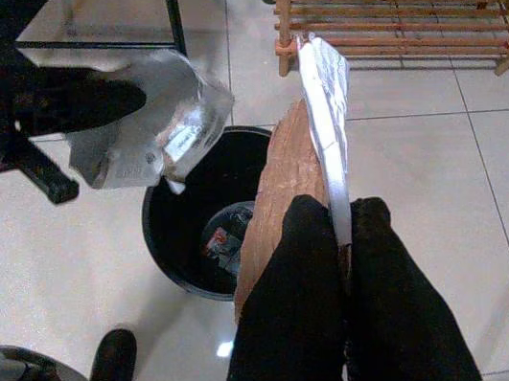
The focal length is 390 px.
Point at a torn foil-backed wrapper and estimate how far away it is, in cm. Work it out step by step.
Position in the image: (163, 139)
Endpoints: (101, 188), (190, 63)
Apparent size = sqrt((190 - 101)^2 + (188 - 63)^2) = 153 px
True size ≈ 10.8 cm
Distance = focal length * true size / apparent size = 390 * 10.8 / 153 = 27.5 cm
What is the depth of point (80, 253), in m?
0.72
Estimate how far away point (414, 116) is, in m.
0.89
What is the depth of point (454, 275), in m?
0.76
